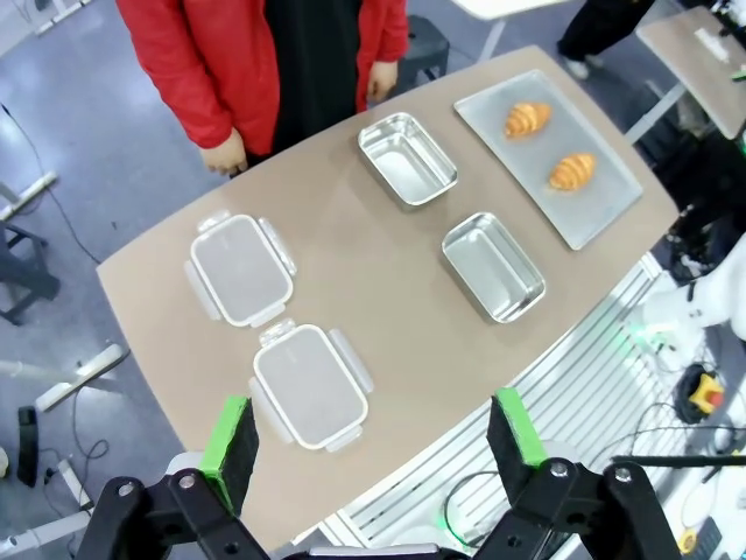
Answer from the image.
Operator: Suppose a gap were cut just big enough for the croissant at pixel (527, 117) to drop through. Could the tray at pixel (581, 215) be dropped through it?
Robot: no
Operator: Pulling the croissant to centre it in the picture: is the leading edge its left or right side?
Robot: left
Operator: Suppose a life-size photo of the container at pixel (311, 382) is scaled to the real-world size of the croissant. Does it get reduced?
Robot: yes
